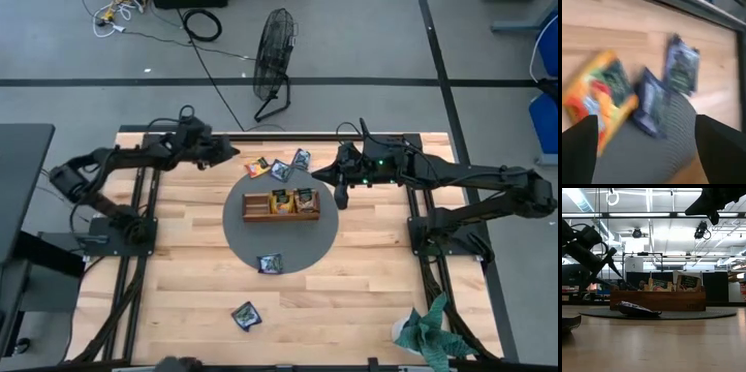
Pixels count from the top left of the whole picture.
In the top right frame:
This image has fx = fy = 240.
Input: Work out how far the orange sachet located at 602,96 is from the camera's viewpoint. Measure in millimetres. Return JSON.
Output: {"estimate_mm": 209}
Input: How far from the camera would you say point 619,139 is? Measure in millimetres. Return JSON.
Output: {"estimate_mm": 237}
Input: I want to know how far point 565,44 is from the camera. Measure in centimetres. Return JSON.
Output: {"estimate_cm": 18}
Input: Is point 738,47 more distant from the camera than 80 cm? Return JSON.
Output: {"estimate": false}
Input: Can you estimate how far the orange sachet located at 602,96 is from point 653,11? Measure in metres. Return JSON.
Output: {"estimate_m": 0.14}
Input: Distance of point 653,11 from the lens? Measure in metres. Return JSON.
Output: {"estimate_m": 0.30}
